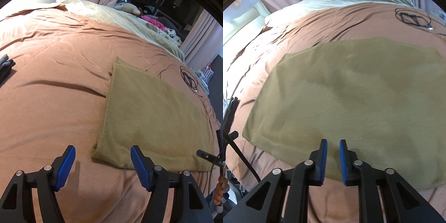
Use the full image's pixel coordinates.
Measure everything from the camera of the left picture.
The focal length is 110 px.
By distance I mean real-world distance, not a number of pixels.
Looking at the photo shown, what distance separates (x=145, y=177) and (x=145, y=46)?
2.259 feet

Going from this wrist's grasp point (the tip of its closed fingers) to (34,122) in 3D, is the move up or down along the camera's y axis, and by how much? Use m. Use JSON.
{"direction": "up", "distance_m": 0.027}

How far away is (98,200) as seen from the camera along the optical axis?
11.1 centimetres

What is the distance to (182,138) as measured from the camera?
24.3 centimetres

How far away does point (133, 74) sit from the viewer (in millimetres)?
310

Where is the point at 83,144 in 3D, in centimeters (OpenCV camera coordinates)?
(-4.3, 5.1, 15.3)

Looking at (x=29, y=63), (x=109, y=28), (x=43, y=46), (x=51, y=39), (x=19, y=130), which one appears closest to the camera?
(x=19, y=130)

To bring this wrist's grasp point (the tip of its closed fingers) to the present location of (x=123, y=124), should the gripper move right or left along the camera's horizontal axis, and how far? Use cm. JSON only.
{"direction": "right", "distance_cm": 3.4}

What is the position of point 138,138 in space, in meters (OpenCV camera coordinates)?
(0.051, 0.050, 0.188)

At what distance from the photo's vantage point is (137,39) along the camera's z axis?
0.550 metres

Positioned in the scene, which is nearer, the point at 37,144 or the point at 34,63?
the point at 37,144

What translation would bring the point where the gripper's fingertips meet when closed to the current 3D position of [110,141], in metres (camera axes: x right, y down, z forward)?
(0.011, 0.005, 0.038)

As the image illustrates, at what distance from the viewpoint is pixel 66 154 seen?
8.7 cm

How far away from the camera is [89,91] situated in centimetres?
21.7

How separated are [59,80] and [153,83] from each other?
29.0cm

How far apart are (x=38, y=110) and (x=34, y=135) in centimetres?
4.8

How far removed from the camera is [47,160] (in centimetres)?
12.0

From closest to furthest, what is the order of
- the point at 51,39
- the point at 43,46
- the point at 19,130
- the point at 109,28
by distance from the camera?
the point at 19,130, the point at 43,46, the point at 51,39, the point at 109,28

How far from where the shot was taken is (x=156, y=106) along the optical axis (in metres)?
0.266

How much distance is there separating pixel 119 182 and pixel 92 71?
9.78 inches

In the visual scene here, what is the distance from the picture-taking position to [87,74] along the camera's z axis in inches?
9.60

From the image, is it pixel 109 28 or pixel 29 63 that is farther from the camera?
pixel 109 28

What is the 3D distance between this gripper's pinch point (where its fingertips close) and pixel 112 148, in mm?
38

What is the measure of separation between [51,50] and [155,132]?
1.246ft

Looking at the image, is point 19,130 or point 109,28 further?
point 109,28

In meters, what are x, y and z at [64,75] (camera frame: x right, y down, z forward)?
(-0.107, -0.084, 0.217)

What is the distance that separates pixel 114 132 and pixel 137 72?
0.786 ft
